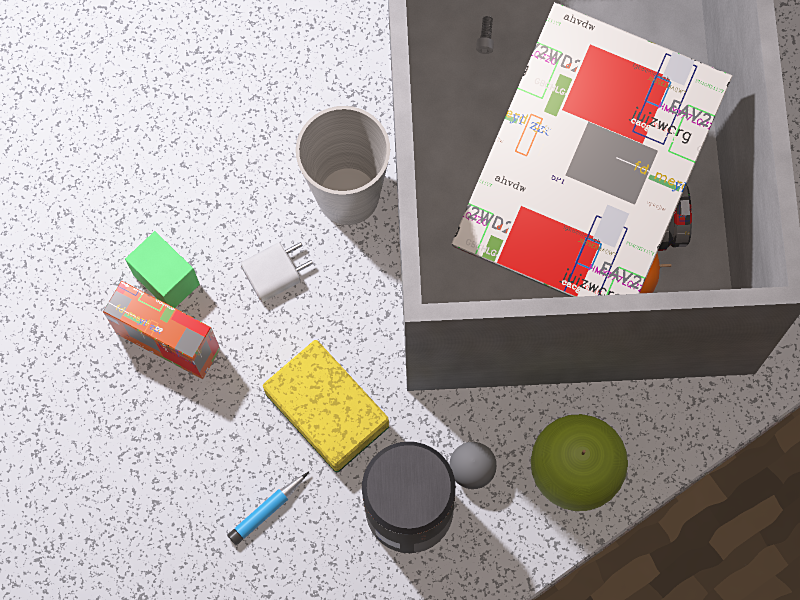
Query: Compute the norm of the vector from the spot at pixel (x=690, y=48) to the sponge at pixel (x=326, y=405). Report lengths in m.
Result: about 0.47m
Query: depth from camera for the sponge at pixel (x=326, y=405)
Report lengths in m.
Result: about 1.50m
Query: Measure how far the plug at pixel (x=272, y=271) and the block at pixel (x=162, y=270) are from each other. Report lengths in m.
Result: about 0.10m
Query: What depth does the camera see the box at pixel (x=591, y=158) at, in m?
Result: about 1.41m
